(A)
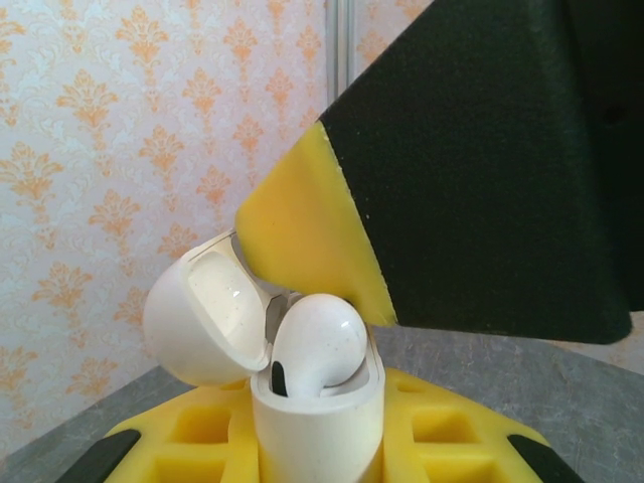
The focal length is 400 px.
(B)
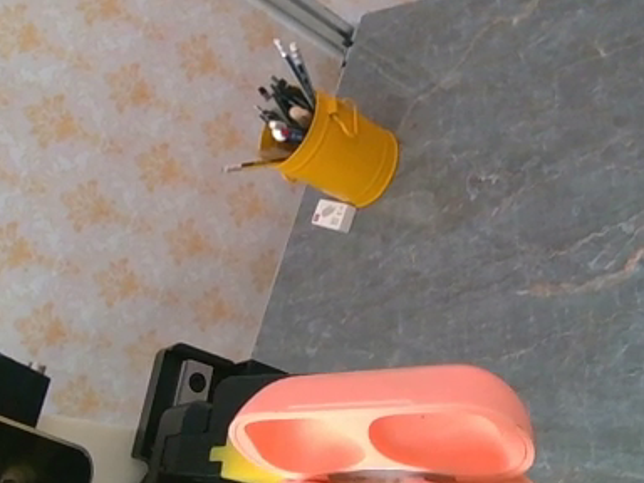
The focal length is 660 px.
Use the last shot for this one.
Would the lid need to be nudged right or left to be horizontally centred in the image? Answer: left
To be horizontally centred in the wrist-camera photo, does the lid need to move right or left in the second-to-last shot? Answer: right
